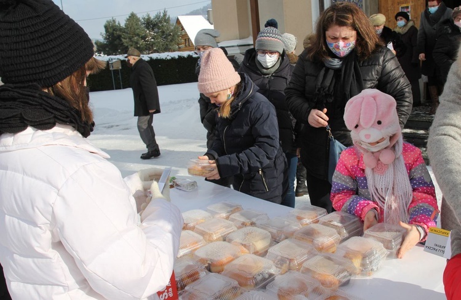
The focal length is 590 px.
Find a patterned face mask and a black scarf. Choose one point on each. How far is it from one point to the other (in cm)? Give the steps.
Patterned face mask: at (341, 48), depth ≈ 280.2 cm
Black scarf: at (345, 85), depth ≈ 281.1 cm
Offset across the image ≈ 17.4 cm
Depth offset = 281.1 − 280.2 = 0.9 cm
Straight-line distance = √(offset across the image² + depth offset²) = √(17.4² + 0.9²) = 17.4 cm
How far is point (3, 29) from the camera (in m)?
1.66
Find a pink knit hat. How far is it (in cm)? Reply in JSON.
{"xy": [216, 72], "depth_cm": 276.3}
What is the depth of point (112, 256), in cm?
164.6
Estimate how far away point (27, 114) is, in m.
1.67
